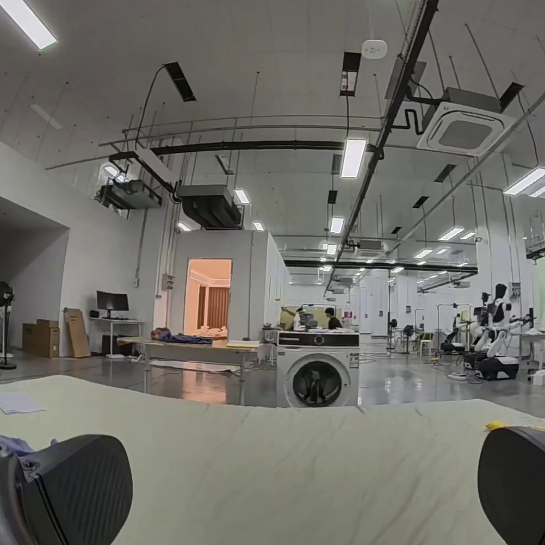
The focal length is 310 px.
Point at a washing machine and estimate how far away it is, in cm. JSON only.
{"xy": [317, 363], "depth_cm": 218.5}
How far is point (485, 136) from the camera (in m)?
3.341
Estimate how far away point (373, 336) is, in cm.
812.0
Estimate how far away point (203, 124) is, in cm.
629.5
